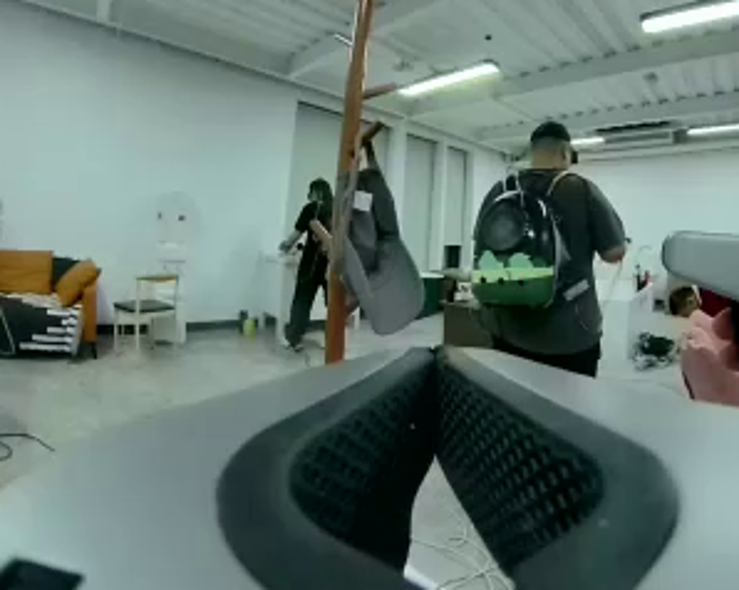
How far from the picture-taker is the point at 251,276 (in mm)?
4977

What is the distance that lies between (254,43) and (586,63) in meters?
4.044

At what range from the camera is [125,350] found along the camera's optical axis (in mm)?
3638

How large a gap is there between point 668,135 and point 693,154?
0.574 m

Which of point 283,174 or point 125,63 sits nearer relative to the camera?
point 125,63

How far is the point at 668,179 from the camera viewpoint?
4714mm

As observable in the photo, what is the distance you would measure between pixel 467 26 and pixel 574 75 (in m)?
1.585

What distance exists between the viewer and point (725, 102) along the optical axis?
10.925 ft

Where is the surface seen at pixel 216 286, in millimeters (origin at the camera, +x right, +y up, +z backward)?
(-1887, 47, -4708)

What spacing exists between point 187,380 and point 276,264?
2007 mm

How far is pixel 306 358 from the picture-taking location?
427.7 centimetres

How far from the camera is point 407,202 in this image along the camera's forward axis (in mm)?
6419

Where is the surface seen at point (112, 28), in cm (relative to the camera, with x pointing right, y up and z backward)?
(-296.8, 259.5, -307.2)

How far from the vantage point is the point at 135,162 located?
12.232 feet

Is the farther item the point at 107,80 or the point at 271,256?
the point at 271,256

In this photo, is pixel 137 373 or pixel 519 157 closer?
pixel 137 373

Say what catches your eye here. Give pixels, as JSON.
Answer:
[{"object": "cap", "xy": [380, 251]}, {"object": "stand", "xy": [350, 159]}]

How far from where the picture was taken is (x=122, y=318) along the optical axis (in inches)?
142.84
